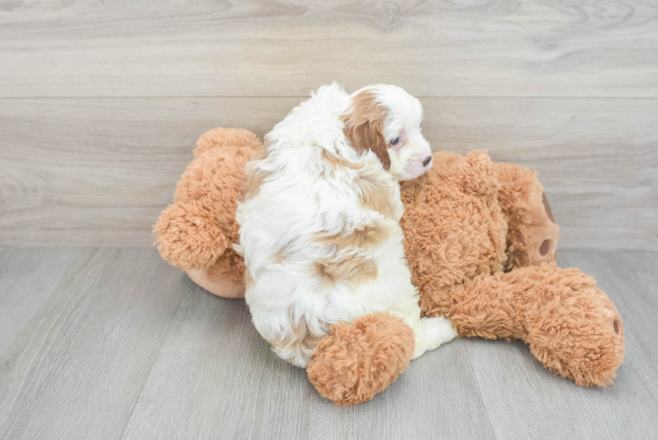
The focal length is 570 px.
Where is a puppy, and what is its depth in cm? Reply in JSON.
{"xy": [334, 220], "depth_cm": 47.6}
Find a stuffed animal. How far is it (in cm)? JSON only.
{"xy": [445, 256], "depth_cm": 54.5}
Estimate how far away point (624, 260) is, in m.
0.685
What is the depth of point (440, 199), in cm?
55.5
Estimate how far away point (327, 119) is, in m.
0.500
